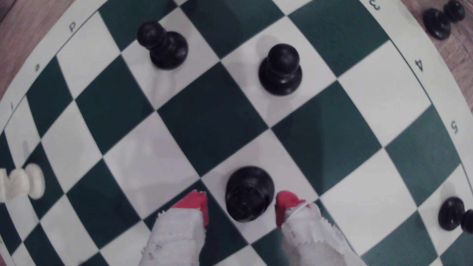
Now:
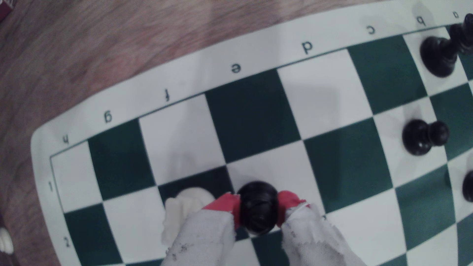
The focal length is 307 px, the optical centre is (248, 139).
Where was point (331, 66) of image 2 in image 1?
[88, 32]
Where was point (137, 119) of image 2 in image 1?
[3, 130]
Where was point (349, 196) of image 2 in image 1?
[114, 132]
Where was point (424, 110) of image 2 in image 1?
[175, 22]
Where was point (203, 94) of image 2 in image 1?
[25, 95]
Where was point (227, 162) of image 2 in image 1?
[40, 137]
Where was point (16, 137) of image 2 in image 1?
out of view
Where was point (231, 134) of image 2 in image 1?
[39, 116]
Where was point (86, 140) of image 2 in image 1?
out of view
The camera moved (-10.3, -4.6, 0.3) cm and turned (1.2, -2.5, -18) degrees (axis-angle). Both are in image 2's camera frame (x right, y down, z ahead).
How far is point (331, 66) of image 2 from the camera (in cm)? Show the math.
In image 1: (88, 32)
Lens distortion: too large to triangulate
Estimated depth ≈ 14.1 cm
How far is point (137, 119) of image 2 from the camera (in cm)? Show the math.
In image 1: (3, 130)
Lens distortion: too large to triangulate
Estimated depth ≈ 15.0 cm
